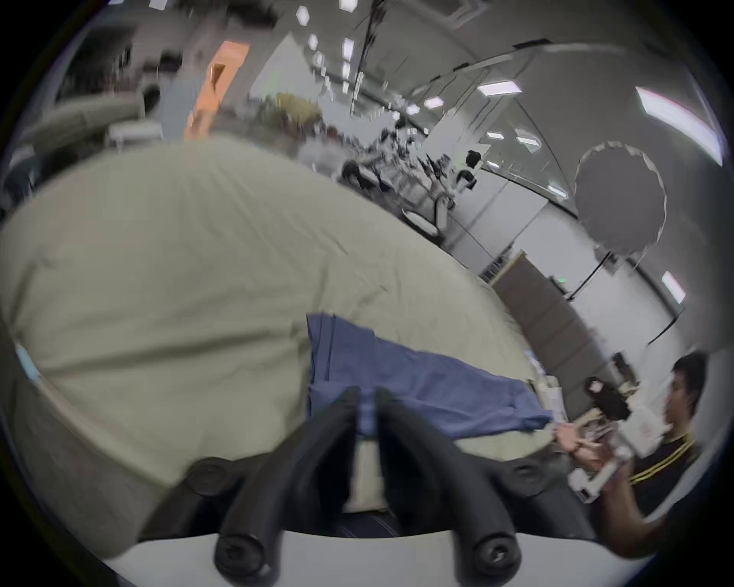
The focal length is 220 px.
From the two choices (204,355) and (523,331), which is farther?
(523,331)

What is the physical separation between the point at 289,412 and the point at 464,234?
4028 mm

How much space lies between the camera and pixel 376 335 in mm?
332

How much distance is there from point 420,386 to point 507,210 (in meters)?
3.64

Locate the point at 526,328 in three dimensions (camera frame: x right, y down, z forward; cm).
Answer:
(98.4, 20.8, 110.3)

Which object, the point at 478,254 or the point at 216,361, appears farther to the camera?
the point at 478,254

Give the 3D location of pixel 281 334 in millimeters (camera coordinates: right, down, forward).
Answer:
(-98, 46, 236)

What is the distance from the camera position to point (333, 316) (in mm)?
283

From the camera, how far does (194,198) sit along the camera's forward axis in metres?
0.30

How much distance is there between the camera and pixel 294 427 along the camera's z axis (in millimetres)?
170

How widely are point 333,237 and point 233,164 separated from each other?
43.0cm

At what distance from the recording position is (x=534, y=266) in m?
1.20

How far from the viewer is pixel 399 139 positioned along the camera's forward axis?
3.30m

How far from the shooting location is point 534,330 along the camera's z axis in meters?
1.05

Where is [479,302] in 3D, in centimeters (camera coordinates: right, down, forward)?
(51.9, 3.5, 92.2)

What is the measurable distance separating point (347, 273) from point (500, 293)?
4.566 ft

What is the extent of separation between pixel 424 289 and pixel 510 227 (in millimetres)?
3023

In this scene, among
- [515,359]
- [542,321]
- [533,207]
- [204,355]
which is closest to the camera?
[204,355]

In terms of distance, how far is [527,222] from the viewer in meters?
2.42

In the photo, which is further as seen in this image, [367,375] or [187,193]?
[187,193]

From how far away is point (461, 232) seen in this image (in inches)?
144.27

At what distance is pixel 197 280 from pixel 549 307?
152.3 centimetres

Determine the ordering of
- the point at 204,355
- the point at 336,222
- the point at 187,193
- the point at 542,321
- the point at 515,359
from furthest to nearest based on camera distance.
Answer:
the point at 542,321
the point at 515,359
the point at 336,222
the point at 187,193
the point at 204,355
